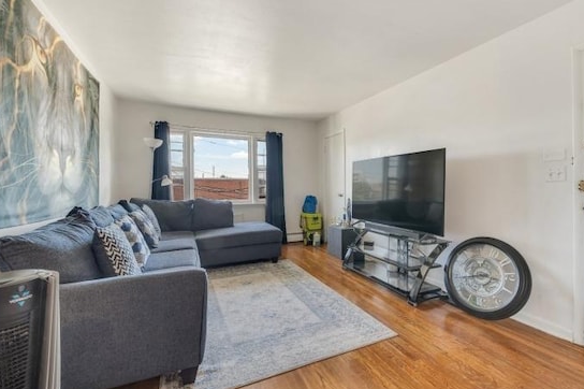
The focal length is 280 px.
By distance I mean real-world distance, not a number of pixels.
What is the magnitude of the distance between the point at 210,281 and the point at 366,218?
198 cm

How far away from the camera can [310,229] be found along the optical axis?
4980 mm

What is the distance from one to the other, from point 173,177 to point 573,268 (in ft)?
15.6

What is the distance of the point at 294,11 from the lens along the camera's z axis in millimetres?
1949

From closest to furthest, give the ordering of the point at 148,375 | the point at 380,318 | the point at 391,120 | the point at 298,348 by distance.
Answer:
the point at 148,375 → the point at 298,348 → the point at 380,318 → the point at 391,120

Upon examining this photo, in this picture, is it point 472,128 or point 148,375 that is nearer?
point 148,375

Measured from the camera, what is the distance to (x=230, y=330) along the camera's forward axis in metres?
2.14

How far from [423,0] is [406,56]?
85cm

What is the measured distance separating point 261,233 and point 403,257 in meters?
1.80

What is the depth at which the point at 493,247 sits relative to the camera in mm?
2252

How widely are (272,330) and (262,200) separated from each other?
3.15m

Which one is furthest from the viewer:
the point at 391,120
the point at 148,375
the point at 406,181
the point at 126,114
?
the point at 126,114

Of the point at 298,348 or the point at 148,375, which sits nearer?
the point at 148,375

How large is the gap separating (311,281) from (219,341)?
1.34 m

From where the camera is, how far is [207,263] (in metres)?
3.56

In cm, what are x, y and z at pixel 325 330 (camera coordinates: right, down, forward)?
(26, 102, 210)

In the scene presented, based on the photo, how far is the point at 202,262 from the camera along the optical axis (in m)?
3.53

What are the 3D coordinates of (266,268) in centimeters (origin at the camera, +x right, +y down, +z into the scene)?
(-32, 95, 363)

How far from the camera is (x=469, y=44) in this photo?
2.37 m

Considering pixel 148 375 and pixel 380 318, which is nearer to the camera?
pixel 148 375

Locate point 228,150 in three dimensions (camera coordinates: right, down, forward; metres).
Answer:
(-1.11, -0.77, 4.93)

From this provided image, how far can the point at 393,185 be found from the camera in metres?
2.96

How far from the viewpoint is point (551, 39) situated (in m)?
1.92
